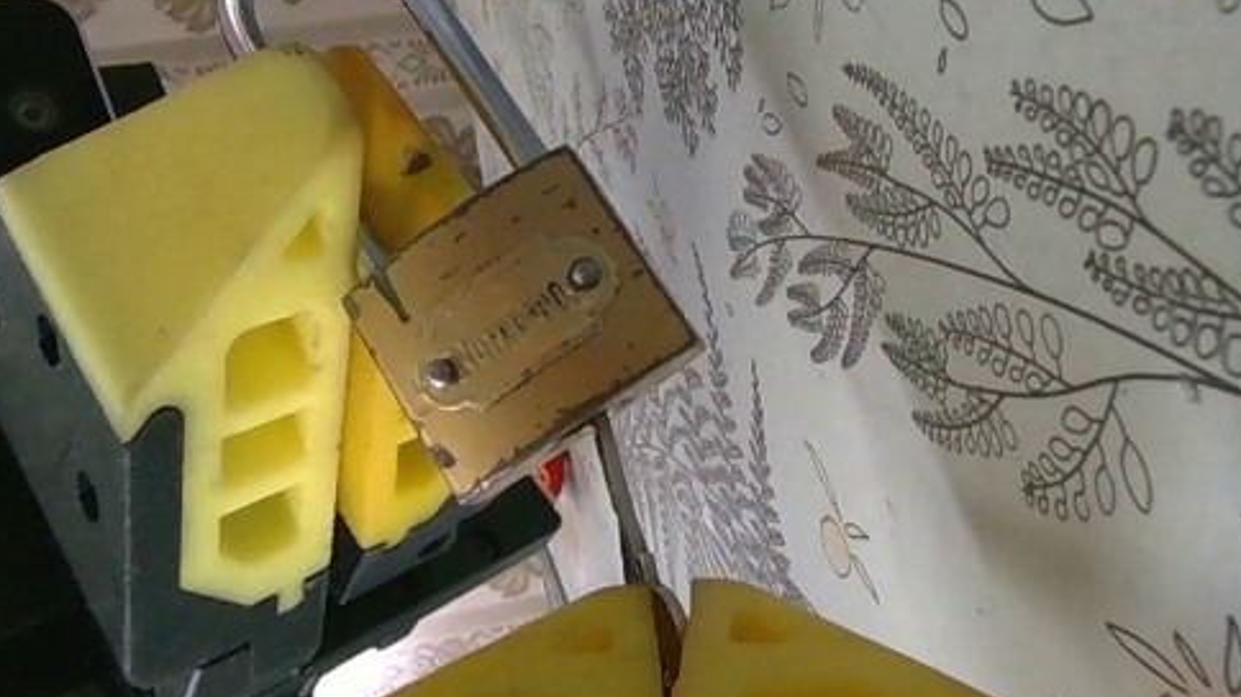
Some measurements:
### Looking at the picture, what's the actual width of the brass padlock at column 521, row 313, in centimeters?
2.8

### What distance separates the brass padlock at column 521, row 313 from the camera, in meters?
0.098

